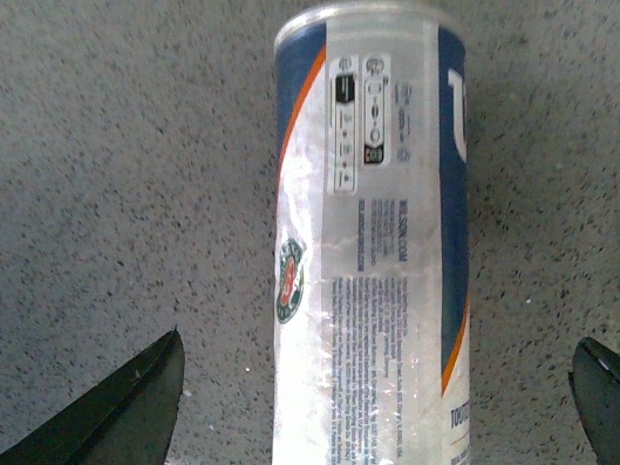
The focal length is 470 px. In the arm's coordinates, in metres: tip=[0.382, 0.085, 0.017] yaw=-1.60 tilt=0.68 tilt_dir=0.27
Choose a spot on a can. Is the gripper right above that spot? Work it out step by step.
Can: at (366, 274)
Going straight down, the gripper lands at: (390, 332)
Error right in the picture ≈ -0.008 m
Error up in the picture ≈ 0.019 m
Picture right, in the arm's axes = (cos(yaw), sin(yaw)) = (cos(-1.60), sin(-1.60)) = (-0.029, -1.000)
Picture up, in the arm's axes = (-sin(yaw), cos(yaw)) = (1.000, -0.029)
Move = error right * picture right + error up * picture up = -0.008 * (-0.029, -1.000) + 0.019 * (1.000, -0.029) = (0.019, 0.007) m
Goal = tip + move = (0.382, 0.085) + (0.019, 0.007) = (0.401, 0.092) m
Length of the move = sqrt(0.019^2 + 0.007^2) = 0.02025 m
Lined up (within 0.02 m)? 0.02025 >= 0.02, so no
